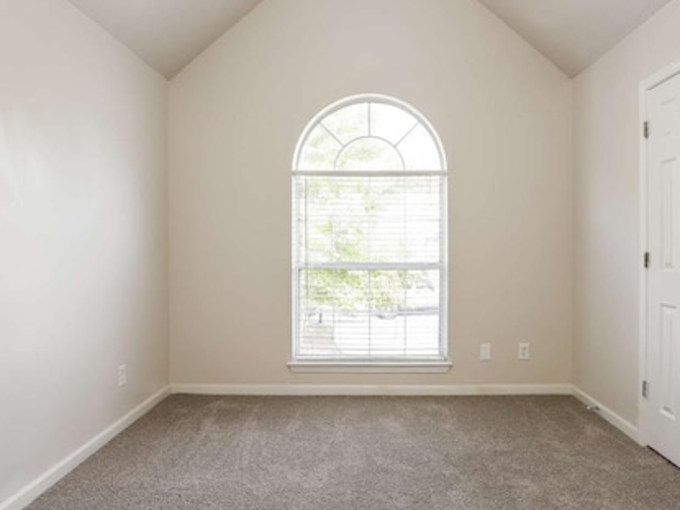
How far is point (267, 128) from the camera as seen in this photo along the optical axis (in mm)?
4093

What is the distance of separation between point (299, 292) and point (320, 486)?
1.86m

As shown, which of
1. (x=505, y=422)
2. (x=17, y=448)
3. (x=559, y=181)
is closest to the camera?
(x=17, y=448)

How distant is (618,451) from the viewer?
2885 millimetres

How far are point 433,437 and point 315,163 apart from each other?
2229 mm

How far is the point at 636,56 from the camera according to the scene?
3.07 metres

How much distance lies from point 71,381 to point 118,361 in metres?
0.55

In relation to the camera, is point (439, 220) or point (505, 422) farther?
point (439, 220)

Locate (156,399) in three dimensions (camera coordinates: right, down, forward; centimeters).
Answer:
(-133, 105, 391)

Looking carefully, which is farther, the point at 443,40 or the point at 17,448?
the point at 443,40

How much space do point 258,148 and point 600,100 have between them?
2.50 meters

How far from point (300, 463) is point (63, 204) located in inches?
71.6

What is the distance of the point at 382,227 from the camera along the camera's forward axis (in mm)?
4164

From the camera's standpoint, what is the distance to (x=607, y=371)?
3466 millimetres

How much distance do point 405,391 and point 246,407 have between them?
1209 millimetres

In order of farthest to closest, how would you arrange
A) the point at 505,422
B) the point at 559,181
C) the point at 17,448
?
the point at 559,181
the point at 505,422
the point at 17,448

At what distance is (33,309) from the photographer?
8.20ft

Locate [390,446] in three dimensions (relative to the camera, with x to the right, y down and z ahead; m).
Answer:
(0.30, 1.11, 3.03)

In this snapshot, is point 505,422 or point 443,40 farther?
point 443,40

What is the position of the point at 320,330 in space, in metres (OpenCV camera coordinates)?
(-0.15, 0.60, 4.19)

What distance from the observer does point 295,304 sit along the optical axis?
4.17 metres

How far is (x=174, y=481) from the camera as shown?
261 centimetres

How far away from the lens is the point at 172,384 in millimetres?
4190
